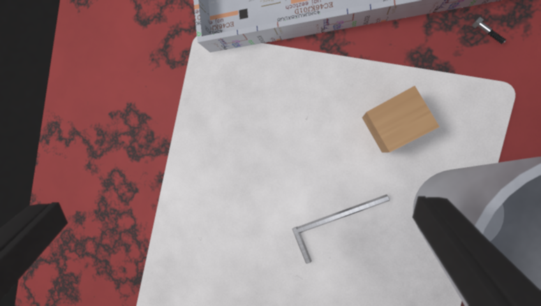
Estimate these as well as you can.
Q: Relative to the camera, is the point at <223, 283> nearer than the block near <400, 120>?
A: no
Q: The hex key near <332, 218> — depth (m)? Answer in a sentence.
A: In this image, the depth of the hex key near <332, 218> is roughly 0.214 m.
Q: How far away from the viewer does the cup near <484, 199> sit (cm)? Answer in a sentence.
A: Looking through the camera, the cup near <484, 199> is about 10.1 cm away.
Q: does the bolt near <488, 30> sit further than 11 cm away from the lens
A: yes
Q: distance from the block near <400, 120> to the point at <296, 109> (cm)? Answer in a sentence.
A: The Euclidean distance from the block near <400, 120> to the point at <296, 109> measures 7.4 cm.
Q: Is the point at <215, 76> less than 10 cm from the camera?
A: no
